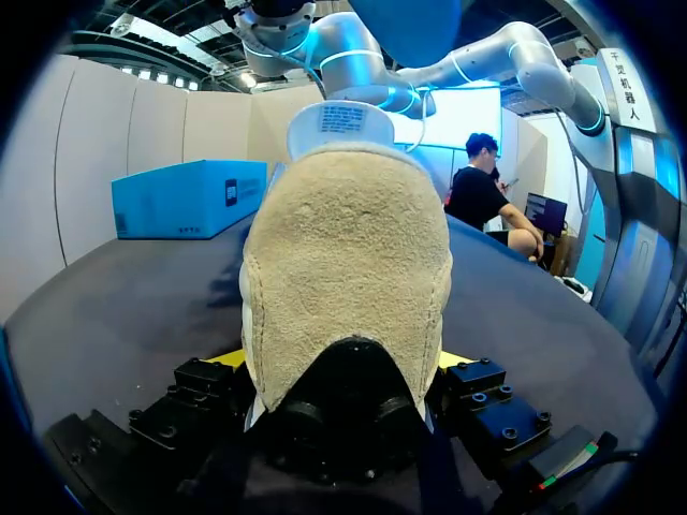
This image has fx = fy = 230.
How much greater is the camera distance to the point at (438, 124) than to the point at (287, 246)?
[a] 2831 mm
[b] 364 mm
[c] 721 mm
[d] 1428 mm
d
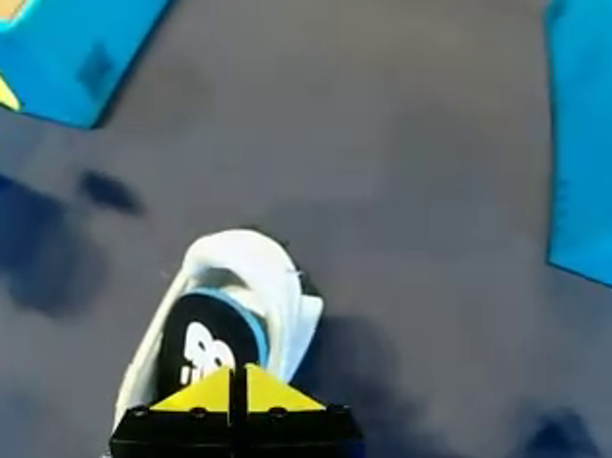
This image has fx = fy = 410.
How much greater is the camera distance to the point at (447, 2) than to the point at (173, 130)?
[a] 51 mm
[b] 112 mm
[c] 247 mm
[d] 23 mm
a
